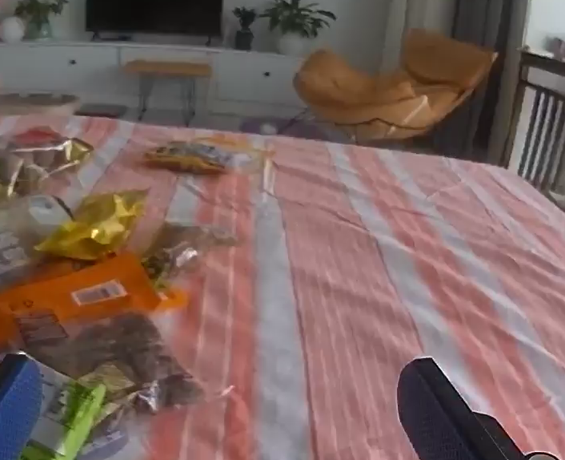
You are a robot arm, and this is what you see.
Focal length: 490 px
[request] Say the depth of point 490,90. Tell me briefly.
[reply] The z-distance from the camera to point 490,90 is 88.6 inches.
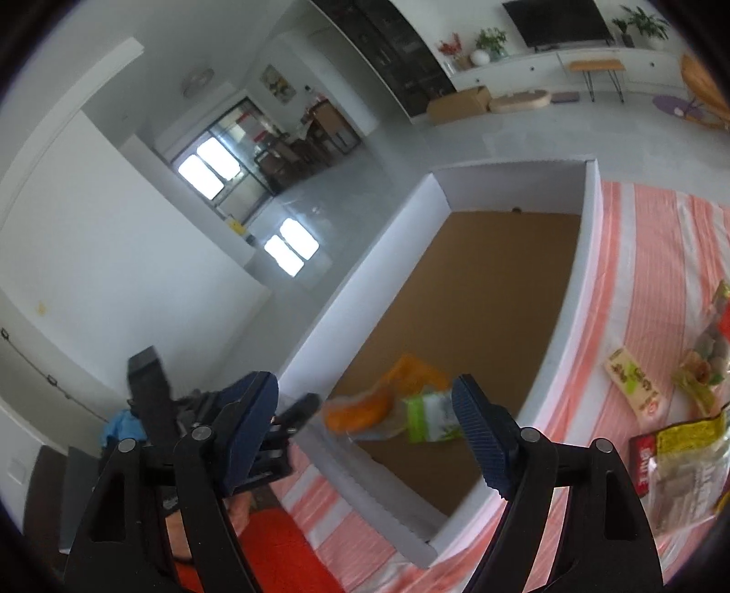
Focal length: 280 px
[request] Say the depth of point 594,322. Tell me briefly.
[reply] The z-distance from the camera to point 594,322 is 9.3 inches.
